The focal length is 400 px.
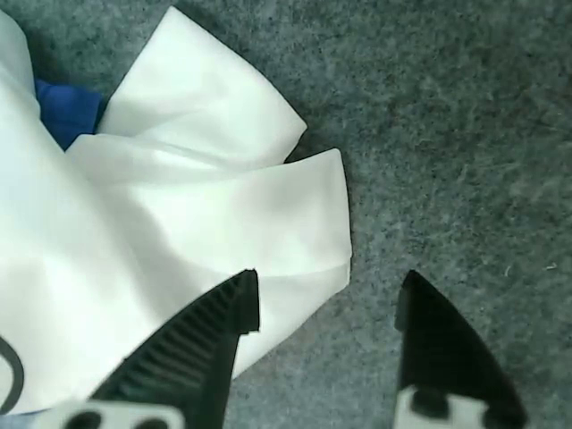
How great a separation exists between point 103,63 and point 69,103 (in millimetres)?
29

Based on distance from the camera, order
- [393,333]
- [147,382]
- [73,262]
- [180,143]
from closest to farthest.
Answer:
[147,382]
[73,262]
[180,143]
[393,333]

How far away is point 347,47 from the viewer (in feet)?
0.50

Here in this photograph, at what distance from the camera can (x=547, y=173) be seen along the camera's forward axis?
0.17 meters

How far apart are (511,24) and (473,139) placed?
0.04 meters

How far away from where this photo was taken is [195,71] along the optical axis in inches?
5.71

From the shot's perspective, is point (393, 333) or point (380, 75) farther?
point (393, 333)

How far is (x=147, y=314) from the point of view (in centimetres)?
13.0

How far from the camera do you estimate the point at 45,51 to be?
15.5 centimetres

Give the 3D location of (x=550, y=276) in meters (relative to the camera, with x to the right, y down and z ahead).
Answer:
(0.118, 0.027, 0.180)

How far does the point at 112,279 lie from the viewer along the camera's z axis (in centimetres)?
12.4

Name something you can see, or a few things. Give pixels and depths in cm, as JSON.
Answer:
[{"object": "white shirt", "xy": [180, 224], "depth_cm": 13.9}]

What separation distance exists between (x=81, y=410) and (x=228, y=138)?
10.0cm

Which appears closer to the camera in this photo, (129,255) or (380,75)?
(129,255)

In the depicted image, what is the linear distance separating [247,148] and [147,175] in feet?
0.12

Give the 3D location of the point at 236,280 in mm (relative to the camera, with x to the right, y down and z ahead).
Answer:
(-15, 19, 123)

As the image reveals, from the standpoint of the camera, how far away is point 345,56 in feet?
0.51

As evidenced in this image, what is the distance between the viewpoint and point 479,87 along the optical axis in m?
0.16
